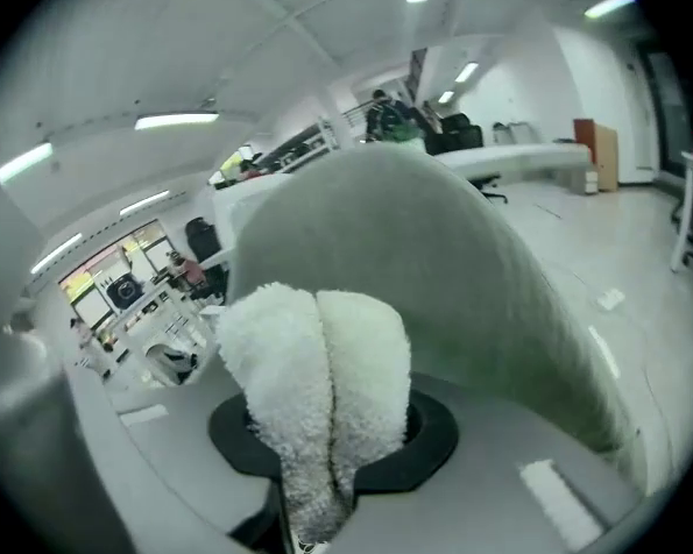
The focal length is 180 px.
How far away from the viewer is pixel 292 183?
0.165 meters

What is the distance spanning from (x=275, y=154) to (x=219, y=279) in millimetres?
2613

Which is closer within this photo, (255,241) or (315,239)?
(315,239)

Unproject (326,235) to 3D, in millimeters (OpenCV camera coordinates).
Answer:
(-18, -38, 157)

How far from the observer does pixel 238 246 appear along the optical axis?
20.6 centimetres

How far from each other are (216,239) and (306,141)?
228.2cm

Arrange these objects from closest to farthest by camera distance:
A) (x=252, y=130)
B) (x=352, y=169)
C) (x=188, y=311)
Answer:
(x=352, y=169)
(x=188, y=311)
(x=252, y=130)

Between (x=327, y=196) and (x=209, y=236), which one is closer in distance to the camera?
(x=327, y=196)

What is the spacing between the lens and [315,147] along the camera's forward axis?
8.324ft

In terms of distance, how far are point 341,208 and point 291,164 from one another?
131.40 inches

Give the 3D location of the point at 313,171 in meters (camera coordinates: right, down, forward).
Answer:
(-0.030, -0.101, 0.152)

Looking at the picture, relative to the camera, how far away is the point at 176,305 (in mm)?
1054

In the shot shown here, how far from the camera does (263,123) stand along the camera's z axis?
285.0 cm

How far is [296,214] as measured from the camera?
0.166m

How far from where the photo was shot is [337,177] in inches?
5.65

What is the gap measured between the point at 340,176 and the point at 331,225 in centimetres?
4.4

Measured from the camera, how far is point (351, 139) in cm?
263.7
